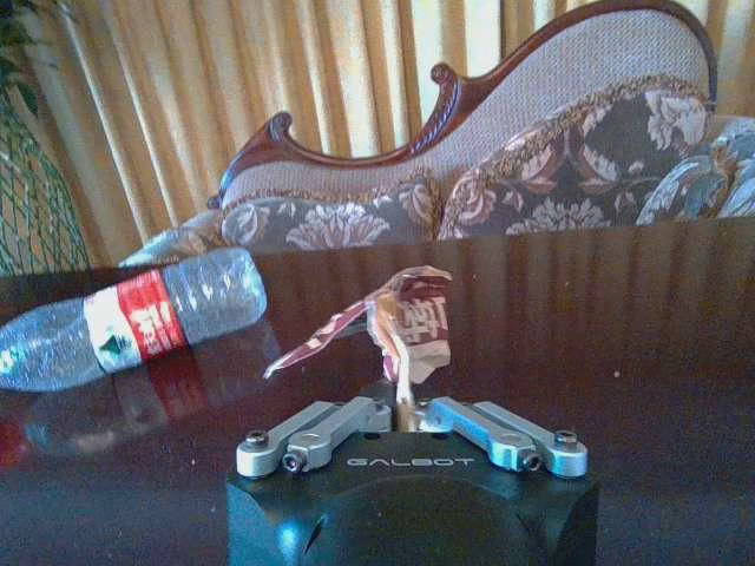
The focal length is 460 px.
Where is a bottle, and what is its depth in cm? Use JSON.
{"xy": [64, 344], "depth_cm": 29.1}
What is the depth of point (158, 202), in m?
2.344
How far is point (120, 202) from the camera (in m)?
2.374
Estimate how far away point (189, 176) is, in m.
2.305
